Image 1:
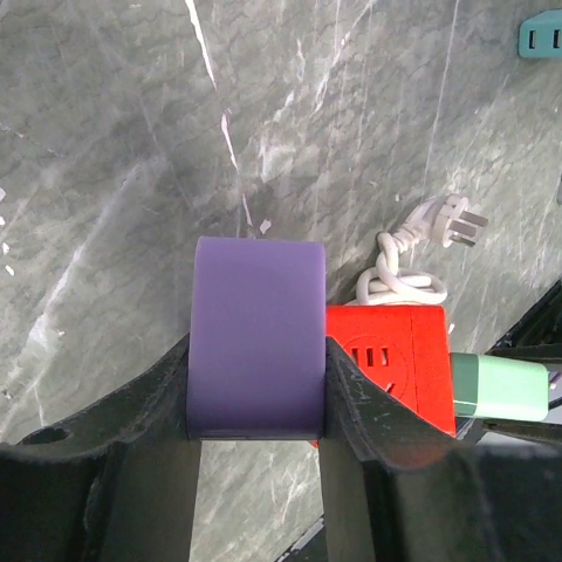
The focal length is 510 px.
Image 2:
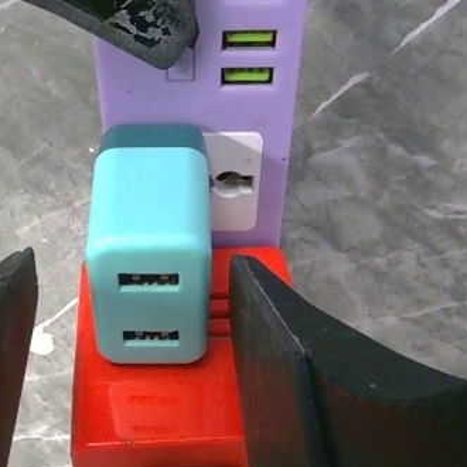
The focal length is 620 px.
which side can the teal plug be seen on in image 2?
left
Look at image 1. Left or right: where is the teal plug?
right
